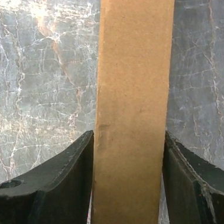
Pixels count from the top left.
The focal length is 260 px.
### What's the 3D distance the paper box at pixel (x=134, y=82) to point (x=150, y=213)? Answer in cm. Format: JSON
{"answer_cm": 5.7}

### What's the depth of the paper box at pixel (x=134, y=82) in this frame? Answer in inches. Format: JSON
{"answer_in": 4.1}

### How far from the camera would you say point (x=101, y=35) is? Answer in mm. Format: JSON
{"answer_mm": 103}

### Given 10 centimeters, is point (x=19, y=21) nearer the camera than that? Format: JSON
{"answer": false}

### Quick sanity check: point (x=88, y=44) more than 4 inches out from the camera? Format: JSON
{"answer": true}

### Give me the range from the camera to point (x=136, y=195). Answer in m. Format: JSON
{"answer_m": 0.110}

